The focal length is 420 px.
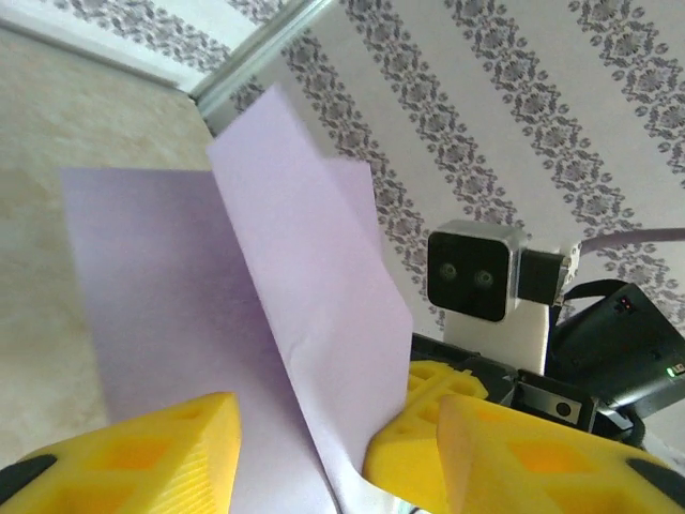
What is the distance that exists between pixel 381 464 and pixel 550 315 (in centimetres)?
12.5

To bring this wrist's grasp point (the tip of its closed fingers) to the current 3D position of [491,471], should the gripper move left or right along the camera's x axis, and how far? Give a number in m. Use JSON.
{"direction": "right", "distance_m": 0.023}

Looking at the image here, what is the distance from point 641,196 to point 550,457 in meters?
0.675

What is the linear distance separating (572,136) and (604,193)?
0.096 metres

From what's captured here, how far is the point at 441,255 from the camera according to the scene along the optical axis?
8.06 inches

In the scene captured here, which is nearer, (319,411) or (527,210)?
(319,411)

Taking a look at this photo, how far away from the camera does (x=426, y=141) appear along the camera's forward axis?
70.0cm

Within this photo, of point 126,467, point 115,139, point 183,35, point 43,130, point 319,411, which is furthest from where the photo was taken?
point 183,35

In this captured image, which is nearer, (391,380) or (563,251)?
(391,380)

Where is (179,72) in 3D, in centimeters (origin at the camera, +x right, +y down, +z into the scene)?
(-27.6, -33.2, 73.8)

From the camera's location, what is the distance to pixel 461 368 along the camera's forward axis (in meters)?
0.186

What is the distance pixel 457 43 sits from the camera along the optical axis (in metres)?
0.663

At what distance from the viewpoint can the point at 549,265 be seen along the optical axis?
7.30 inches

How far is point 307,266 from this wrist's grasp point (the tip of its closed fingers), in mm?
39

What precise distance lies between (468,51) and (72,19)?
22.18 inches

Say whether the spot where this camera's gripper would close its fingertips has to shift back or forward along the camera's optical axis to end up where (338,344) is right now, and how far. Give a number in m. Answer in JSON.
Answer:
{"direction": "forward", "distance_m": 0.030}

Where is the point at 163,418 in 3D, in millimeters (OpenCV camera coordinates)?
(-32, 29, 78)

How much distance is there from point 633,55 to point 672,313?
0.372 m

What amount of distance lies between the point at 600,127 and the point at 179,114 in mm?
658

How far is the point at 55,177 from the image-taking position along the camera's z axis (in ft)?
1.425

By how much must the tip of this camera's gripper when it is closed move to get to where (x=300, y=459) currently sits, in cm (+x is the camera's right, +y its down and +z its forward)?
(-1.2, 2.8, 3.8)

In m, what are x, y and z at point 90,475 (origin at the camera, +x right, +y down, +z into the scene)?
(-0.036, 0.031, 0.061)

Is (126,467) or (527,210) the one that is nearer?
(126,467)

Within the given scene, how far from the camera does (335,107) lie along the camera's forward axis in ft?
2.458

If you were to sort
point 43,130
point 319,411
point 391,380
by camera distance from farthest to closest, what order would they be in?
point 43,130 > point 391,380 > point 319,411

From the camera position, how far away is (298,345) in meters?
0.115

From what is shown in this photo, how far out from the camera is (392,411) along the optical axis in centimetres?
15.2
